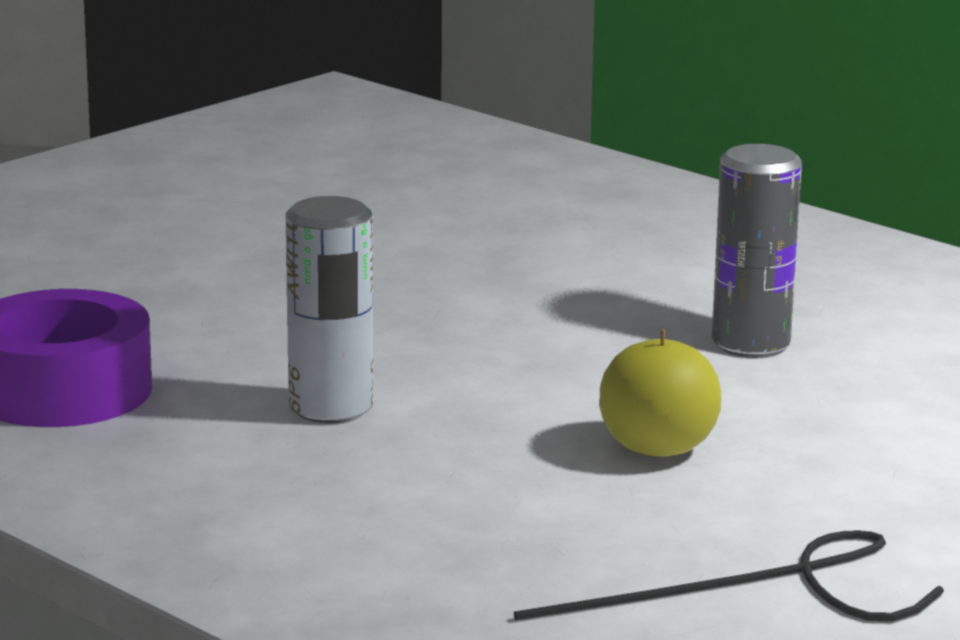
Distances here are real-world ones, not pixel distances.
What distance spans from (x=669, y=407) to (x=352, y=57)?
2.85 meters

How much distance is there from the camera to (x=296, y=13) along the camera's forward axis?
4.20m

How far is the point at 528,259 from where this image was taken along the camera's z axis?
1892 mm

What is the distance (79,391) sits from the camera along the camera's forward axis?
1599 mm

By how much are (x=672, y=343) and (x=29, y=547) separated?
0.40m

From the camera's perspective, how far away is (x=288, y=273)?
1.59m

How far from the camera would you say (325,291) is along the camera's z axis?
157.8 centimetres

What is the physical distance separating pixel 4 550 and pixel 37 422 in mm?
148

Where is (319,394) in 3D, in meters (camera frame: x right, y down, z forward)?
(-0.099, 0.046, 1.603)

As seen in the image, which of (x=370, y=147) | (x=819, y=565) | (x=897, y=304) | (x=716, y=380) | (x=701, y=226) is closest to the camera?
(x=819, y=565)

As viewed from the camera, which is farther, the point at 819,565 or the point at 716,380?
the point at 716,380

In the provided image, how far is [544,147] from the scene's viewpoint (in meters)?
2.14

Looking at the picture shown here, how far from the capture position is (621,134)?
3.19 metres

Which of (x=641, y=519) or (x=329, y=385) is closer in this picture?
(x=641, y=519)

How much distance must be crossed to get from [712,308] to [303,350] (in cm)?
34.2

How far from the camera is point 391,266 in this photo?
1.88 meters

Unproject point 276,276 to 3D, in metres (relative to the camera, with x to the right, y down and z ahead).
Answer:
(-0.145, -0.031, 1.853)

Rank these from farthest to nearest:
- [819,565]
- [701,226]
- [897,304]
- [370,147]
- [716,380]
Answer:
[370,147]
[701,226]
[897,304]
[716,380]
[819,565]

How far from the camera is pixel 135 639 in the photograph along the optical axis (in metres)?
1.41

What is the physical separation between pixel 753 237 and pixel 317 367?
0.996ft

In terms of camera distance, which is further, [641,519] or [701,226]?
[701,226]

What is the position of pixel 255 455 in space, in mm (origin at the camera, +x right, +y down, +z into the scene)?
(-136, 82, 1569)

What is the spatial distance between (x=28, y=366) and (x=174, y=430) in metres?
0.10
